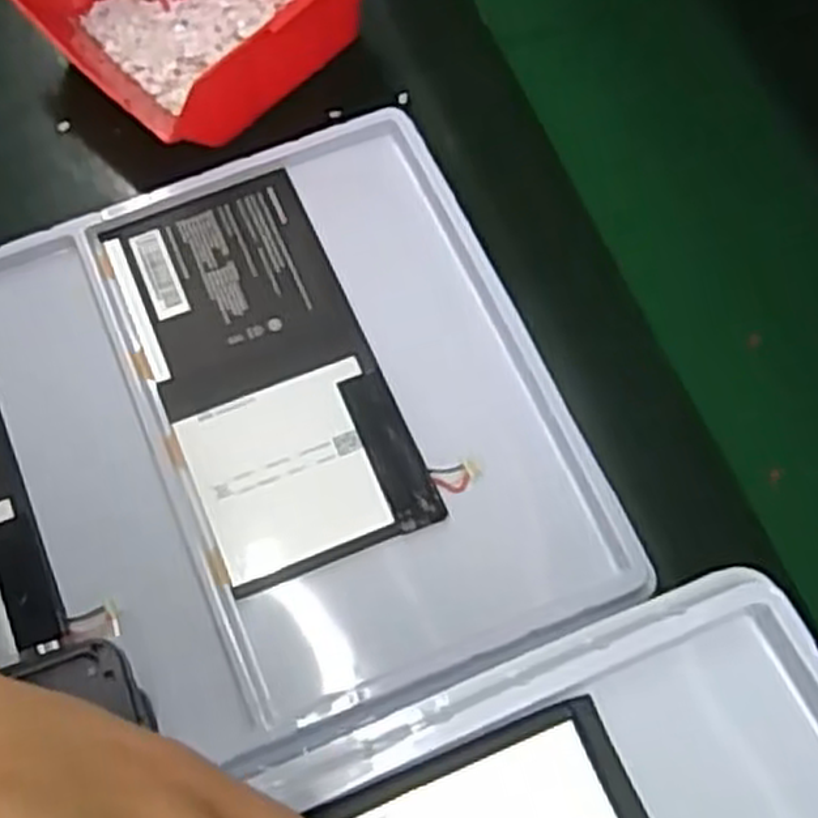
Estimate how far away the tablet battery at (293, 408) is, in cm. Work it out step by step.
Opposite edges: (199, 197), (343, 556)
Actual size ≈ 16.6 cm
Apparent size = √((343 − 199)² + (556 − 197)²) = 387 px
Focal length ≈ 980 px
Depth = focal length × actual size / apparent size = 980 × 16.6 / 387 = 42.0 cm
